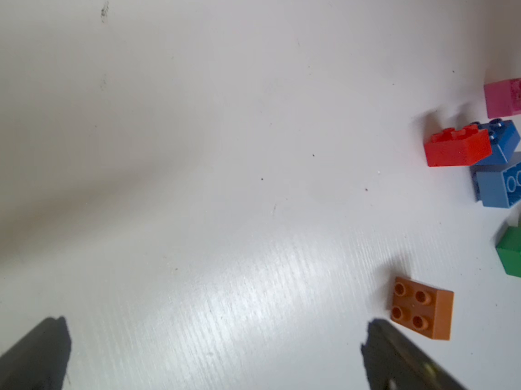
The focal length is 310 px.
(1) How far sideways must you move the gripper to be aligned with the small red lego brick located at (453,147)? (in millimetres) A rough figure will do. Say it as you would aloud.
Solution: right by one hundred eighty-five millimetres
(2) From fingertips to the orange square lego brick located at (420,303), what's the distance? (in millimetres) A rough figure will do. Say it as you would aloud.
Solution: two hundred two millimetres
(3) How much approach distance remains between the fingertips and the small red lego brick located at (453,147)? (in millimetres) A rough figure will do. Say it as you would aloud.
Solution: one hundred fifty-five millimetres
